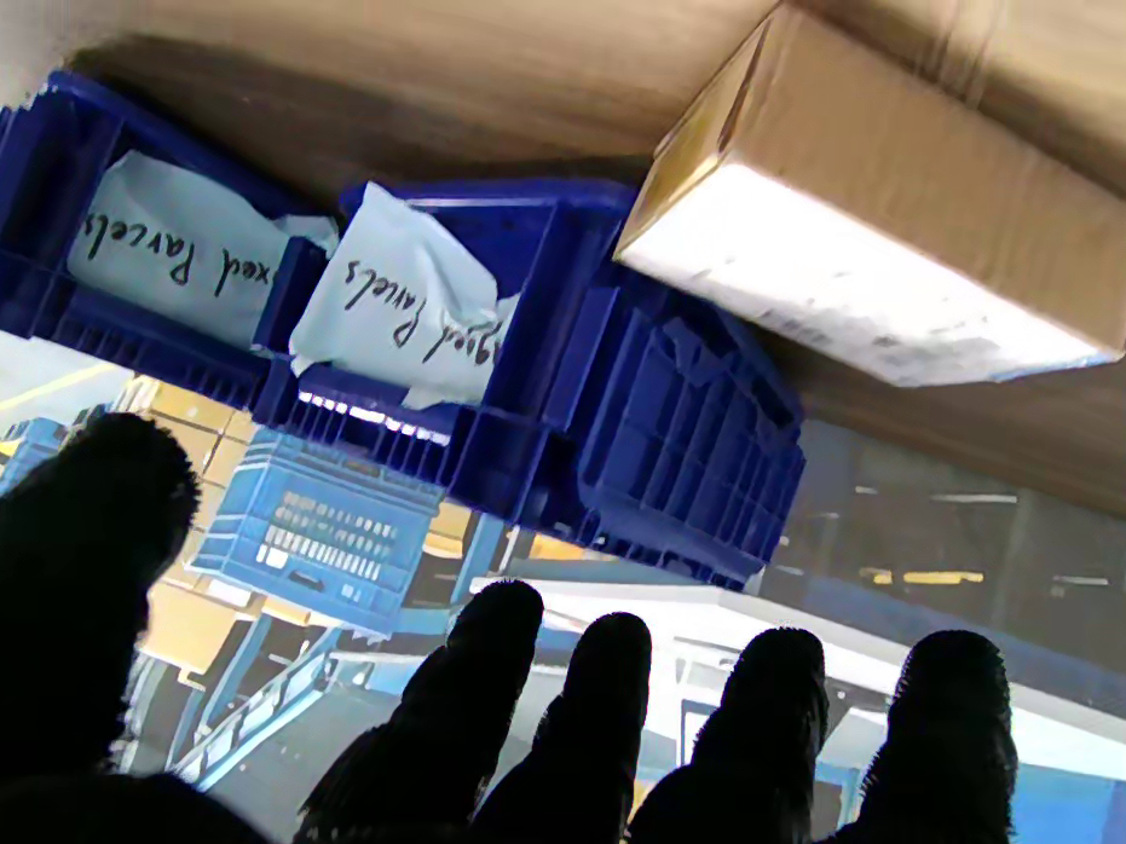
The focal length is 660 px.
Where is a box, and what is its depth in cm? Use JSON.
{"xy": [884, 241], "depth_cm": 16.4}
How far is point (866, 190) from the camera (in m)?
0.162
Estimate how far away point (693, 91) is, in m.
0.202
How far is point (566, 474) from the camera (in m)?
0.251
